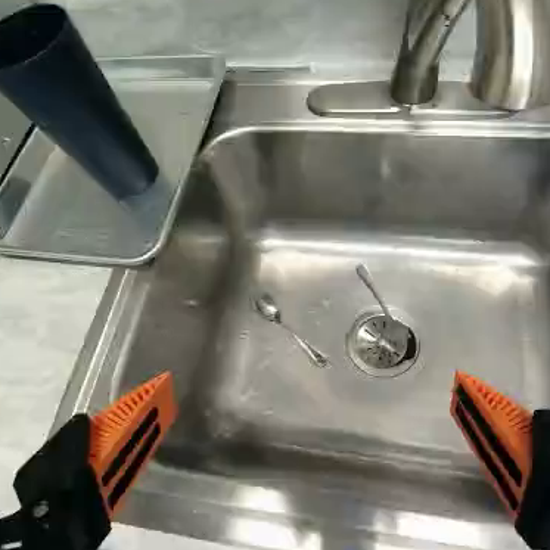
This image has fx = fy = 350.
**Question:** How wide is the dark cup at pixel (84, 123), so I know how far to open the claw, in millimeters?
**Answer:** 76 mm.

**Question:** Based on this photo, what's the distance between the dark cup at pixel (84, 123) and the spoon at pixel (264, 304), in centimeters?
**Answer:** 33.8 cm.

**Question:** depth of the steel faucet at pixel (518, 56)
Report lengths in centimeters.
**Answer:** 19.5 cm.

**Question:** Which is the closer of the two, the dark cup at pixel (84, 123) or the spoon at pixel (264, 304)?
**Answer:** The dark cup.

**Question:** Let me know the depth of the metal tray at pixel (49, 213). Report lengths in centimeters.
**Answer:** 43.6 cm.

